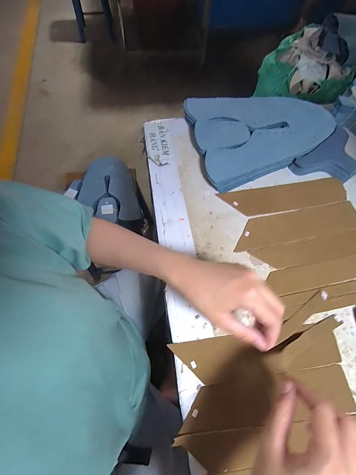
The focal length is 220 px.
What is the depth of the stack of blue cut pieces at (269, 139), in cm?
46.1
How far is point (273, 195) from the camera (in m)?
0.42
